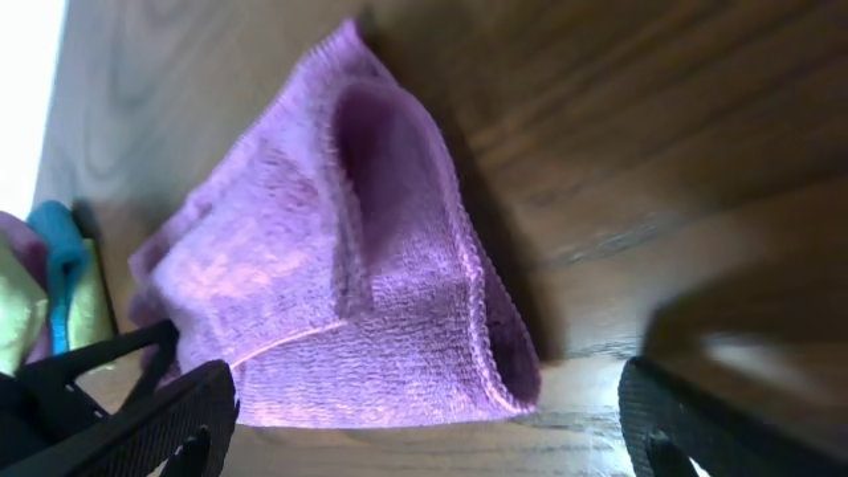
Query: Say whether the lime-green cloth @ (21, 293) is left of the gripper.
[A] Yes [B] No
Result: [A]
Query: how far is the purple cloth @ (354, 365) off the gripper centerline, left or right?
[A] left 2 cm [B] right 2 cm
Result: [A]
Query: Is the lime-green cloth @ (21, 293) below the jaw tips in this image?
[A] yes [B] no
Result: [B]
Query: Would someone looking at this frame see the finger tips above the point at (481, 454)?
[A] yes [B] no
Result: [A]
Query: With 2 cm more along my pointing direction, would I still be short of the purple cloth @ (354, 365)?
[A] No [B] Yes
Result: [B]
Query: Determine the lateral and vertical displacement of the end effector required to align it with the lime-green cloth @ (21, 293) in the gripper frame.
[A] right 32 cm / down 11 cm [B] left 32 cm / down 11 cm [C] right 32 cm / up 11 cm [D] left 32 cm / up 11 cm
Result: [B]
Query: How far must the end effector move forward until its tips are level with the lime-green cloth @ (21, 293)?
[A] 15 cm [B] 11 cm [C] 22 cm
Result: [C]
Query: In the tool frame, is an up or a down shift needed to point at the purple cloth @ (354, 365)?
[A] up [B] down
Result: [B]
